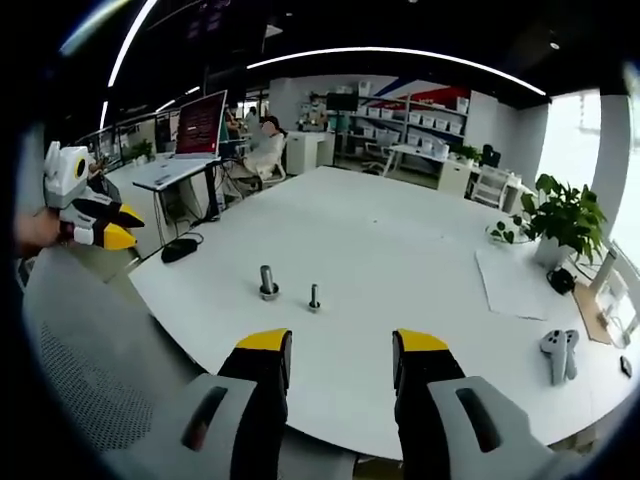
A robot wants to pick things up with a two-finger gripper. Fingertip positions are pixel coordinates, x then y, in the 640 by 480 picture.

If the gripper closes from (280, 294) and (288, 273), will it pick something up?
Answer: No

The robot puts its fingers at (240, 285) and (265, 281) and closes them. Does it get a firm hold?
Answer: No

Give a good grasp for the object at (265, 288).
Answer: [[256, 277], [279, 283]]

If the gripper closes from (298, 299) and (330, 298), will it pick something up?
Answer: Yes

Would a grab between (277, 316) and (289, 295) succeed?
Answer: No

